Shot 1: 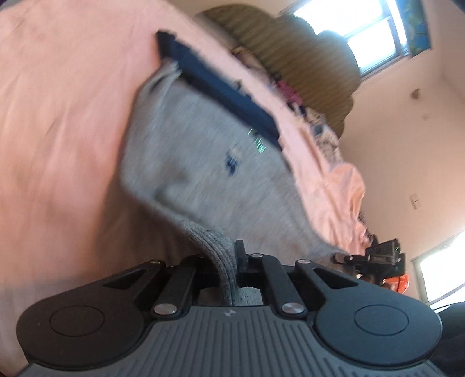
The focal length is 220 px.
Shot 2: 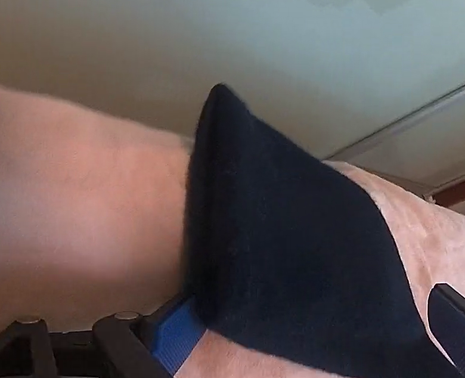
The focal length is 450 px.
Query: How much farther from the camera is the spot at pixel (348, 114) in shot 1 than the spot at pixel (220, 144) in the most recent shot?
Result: 196 cm
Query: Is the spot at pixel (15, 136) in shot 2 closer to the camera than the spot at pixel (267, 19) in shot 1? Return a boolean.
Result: true
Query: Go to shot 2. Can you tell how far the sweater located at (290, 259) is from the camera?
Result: around 18 cm
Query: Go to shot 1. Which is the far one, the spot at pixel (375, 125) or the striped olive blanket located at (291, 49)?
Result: the spot at pixel (375, 125)
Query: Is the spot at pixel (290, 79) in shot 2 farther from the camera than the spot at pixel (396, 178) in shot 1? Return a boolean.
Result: false
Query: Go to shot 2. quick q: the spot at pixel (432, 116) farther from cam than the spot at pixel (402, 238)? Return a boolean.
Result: true
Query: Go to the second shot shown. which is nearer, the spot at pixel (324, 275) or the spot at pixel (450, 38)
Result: the spot at pixel (324, 275)
